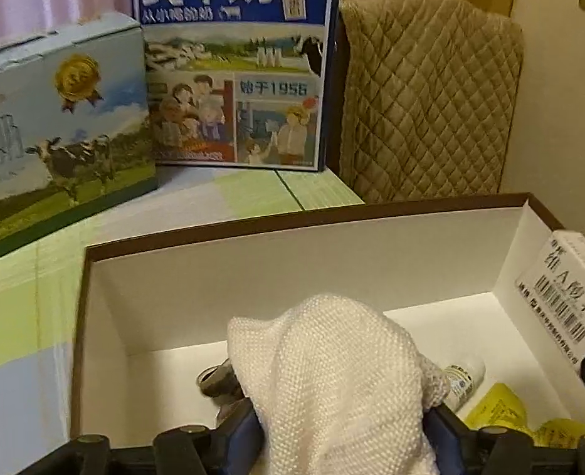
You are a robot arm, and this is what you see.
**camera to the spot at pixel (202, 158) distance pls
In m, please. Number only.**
0.565

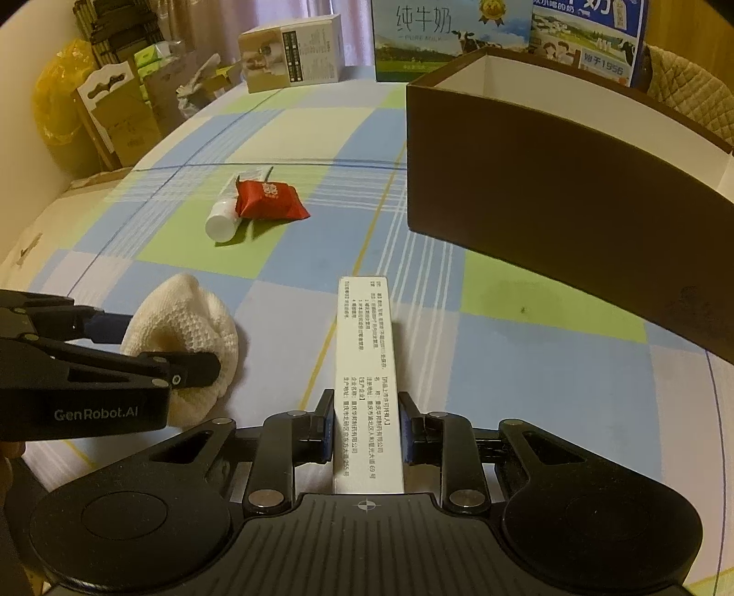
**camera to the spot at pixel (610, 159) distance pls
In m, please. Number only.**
0.137

